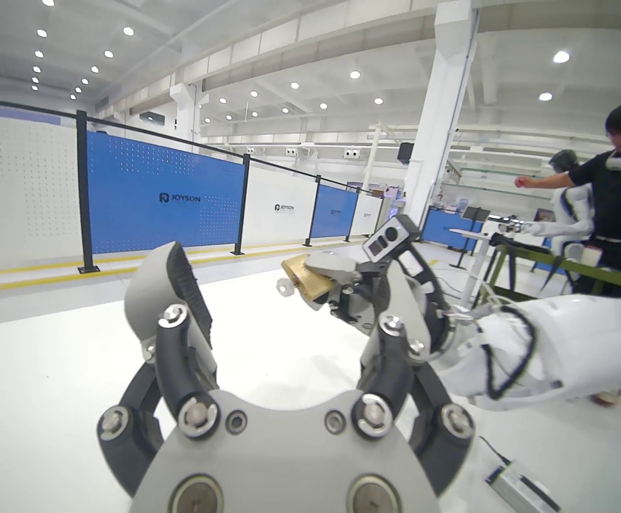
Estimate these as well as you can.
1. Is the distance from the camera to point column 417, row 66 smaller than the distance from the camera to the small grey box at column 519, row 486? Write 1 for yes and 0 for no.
0
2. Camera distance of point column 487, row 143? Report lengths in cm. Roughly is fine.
529
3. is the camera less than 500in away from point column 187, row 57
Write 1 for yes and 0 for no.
1
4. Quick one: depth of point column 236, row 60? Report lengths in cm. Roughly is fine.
598
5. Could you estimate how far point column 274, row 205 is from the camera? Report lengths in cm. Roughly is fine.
314
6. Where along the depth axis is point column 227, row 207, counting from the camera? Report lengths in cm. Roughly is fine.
258
